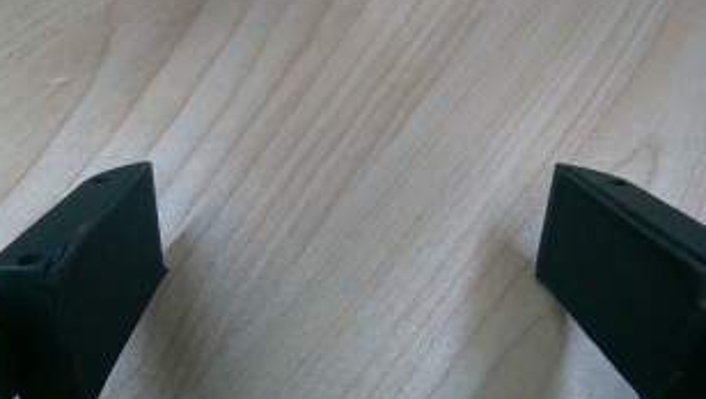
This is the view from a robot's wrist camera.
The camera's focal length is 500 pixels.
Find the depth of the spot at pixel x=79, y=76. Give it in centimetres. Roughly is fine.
That's 12 cm.
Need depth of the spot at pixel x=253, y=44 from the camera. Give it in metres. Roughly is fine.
I'd estimate 0.12 m.
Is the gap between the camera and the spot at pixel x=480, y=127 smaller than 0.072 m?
No.
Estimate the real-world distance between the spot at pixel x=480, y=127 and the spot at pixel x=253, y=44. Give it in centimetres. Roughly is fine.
Just about 6 cm.
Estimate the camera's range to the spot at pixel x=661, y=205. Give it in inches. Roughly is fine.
About 3 in.
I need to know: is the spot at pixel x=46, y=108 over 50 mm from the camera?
Yes.
